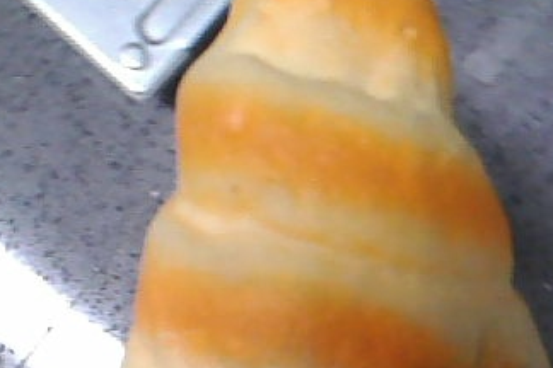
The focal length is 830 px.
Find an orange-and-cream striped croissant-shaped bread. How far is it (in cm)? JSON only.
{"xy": [328, 314], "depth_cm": 10.8}
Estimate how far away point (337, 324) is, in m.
0.11
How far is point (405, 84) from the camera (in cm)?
12.8
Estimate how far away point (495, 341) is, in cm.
12.2
